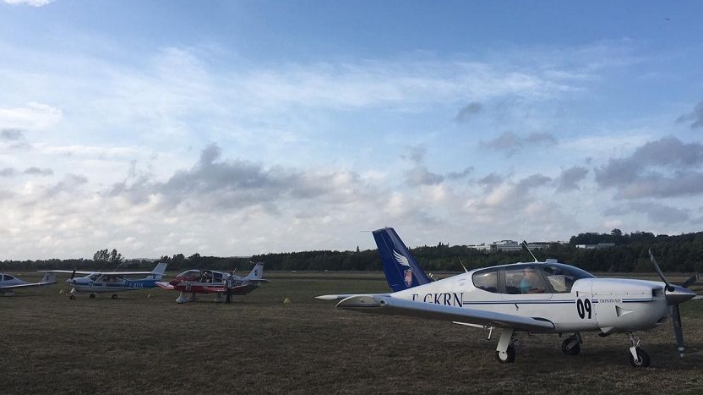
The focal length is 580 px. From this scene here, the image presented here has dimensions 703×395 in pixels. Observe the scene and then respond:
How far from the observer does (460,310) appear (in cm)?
1013

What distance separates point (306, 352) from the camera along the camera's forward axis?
39.4ft

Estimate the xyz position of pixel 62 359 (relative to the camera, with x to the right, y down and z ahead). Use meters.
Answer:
(-5.41, 3.04, 11.02)

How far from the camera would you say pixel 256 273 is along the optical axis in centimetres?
3556

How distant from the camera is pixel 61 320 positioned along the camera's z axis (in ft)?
59.5

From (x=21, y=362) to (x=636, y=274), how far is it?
7020 centimetres

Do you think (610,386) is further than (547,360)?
No

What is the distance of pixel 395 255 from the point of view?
14323 millimetres

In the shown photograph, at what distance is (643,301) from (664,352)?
2.93 m

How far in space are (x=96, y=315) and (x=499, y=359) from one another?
1491 centimetres

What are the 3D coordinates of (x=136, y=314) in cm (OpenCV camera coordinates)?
(-774, 422, 2109)

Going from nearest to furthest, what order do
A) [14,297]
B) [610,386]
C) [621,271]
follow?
1. [610,386]
2. [14,297]
3. [621,271]

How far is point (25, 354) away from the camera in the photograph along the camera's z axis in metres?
11.5

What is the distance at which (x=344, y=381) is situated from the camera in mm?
8933

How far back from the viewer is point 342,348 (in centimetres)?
1267

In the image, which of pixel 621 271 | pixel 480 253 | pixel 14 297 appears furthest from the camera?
pixel 621 271

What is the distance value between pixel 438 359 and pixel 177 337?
264 inches

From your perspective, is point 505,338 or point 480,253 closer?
point 505,338

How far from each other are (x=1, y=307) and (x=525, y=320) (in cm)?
2261

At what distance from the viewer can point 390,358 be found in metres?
11.3

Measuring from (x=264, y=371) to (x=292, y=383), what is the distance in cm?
117

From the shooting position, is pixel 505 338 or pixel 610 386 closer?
pixel 610 386

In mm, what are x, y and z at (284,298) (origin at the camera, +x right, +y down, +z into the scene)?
(-3727, 5617, 32320)
